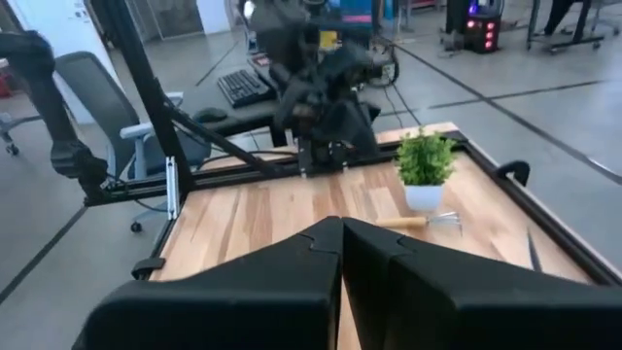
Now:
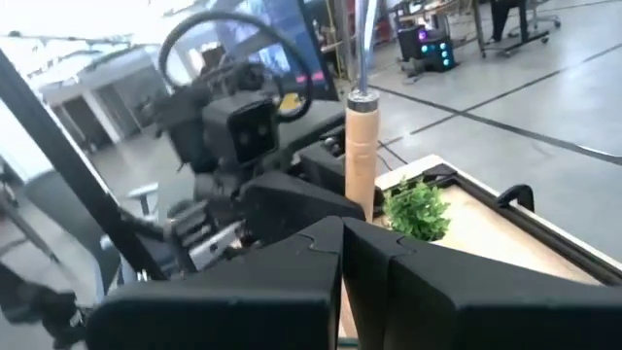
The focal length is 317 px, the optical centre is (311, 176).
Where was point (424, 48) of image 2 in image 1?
[470, 23]
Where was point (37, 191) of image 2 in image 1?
[67, 70]
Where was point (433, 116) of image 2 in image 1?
[457, 96]
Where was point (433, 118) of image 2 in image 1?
[457, 97]
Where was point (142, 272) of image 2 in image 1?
[171, 158]
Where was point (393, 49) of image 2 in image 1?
[438, 17]
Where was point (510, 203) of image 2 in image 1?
[507, 175]
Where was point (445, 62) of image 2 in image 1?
[487, 44]
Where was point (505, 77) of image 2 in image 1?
[542, 74]
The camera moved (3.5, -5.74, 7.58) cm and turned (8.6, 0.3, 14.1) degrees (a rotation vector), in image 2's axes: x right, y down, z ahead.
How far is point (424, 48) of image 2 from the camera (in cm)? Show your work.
Same point in image 1: (470, 23)
Lens distortion: small
Corrected for the turn = (470, 23) rotated by (-8.6, -0.3, -14.1) degrees = (424, 47)
Shift in y = 47 - 48 = -1 px, too small to triangulate
Estimated depth: about 469.6 cm
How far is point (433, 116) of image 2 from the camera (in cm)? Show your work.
Same point in image 1: (457, 96)
Lens distortion: small
Corrected for the turn = (457, 96) rotated by (-8.6, -0.3, -14.1) degrees = (433, 113)
Shift in y = 113 - 116 = -3 px, too small to triangulate
Estimated depth: about 339.2 cm
